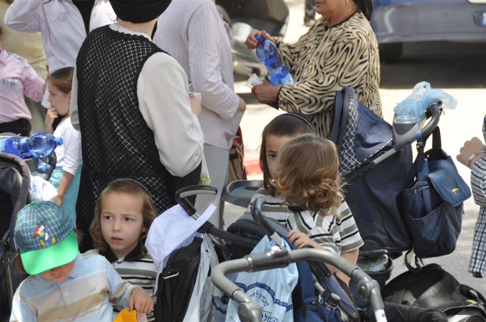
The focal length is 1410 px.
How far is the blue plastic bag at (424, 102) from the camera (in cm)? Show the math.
Edges: (394, 116), (453, 96)
Real span ≈ 33.3 cm
Span in the image = √((453 - 394)² + (116 - 96)²) = 62 px
Distance from the camera = focal length · real span / span in the image = 1410 · 33.3 / 62 = 757.3 cm
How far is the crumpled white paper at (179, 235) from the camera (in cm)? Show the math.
Edges: (154, 265), (214, 206)
Real span ≈ 33.1 cm
Span in the image = √((214 - 154)² + (265 - 206)²) = 84 px
Distance from the camera = focal length · real span / span in the image = 1410 · 33.1 / 84 = 555.6 cm
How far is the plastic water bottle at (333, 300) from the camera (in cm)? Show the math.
Edges: (334, 293), (329, 308)
Real span ≈ 5.5 cm
Span in the image = √((334 - 329)² + (308 - 293)²) = 16 px
Distance from the camera = focal length · real span / span in the image = 1410 · 5.5 / 16 = 484.7 cm
